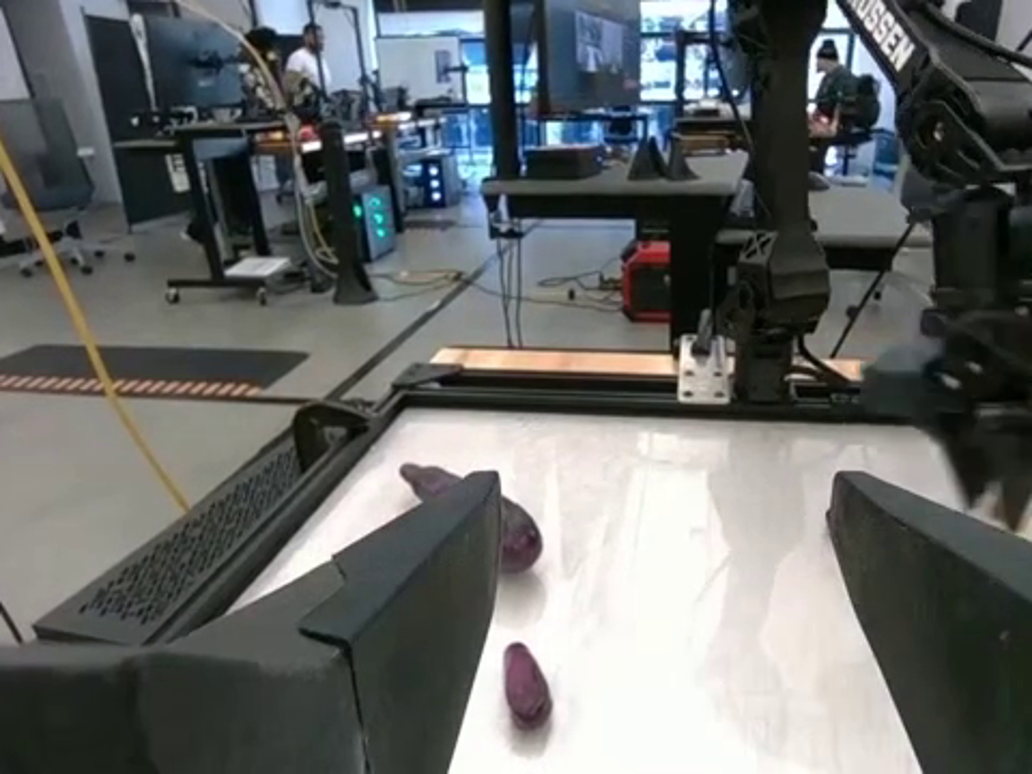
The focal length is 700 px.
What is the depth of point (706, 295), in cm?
128.2
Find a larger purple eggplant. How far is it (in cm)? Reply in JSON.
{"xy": [519, 525], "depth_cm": 46.0}
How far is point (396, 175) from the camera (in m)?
5.21
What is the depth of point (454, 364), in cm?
79.6
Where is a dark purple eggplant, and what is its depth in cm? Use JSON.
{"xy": [523, 678], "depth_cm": 36.9}
